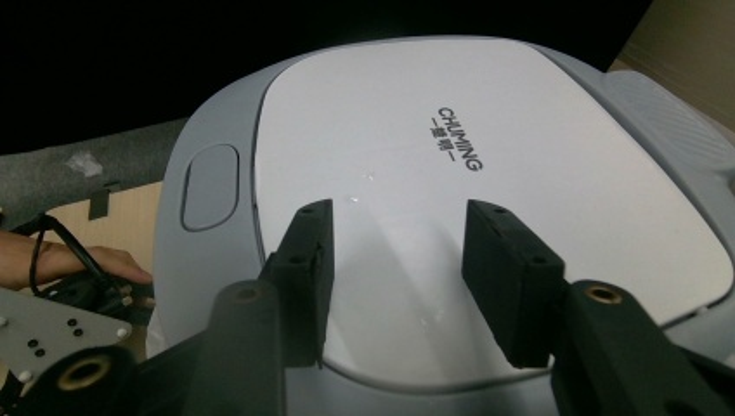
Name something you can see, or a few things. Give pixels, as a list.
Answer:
- closed bin lid (484,182)

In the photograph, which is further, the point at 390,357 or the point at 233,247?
the point at 233,247

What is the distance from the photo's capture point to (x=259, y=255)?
0.390 ft

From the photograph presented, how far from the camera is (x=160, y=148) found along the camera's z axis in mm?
1415

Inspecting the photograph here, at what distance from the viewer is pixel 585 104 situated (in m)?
0.170

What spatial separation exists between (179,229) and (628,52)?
5.450ft

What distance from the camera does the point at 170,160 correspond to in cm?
15.4

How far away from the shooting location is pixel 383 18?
92.8 cm

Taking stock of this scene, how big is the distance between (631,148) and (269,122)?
0.147 meters

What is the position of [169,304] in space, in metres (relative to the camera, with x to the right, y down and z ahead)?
(-0.061, 0.030, 0.115)

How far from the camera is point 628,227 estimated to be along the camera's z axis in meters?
0.122

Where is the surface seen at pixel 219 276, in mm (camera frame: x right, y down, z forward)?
(-46, 21, 116)

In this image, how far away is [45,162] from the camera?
139.7 centimetres

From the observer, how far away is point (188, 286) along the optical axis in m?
0.116

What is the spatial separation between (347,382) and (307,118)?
0.108 m

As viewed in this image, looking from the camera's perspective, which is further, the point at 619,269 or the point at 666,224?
the point at 666,224

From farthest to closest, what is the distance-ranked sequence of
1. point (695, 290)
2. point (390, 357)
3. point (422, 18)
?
point (422, 18) > point (695, 290) > point (390, 357)

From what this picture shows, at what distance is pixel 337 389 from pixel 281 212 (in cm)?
5.7
